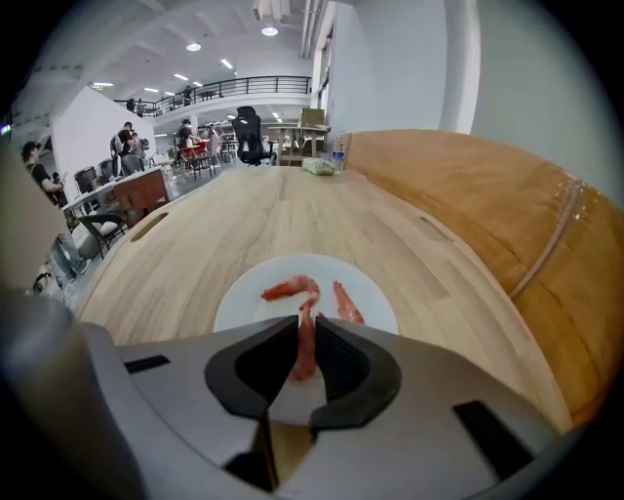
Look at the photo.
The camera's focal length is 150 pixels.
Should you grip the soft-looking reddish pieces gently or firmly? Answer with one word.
Gently
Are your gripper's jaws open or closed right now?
They are partly open, with a gap between the two black tips.
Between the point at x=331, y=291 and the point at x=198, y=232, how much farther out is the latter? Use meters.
Looks like 0.073 metres.
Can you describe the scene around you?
I'm over a light wooden table, with a round white dish in front of me and some reddish pieces on it. A large orange-brown padded item lies along the right side, and a green package sits near the far end of the table. Beyond that is a big, bright indoor space with people, chairs, desks and an upper level with a railing.
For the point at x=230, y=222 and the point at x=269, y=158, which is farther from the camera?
Farther: the point at x=269, y=158
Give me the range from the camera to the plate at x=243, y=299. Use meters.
I'd estimate 0.133 metres.
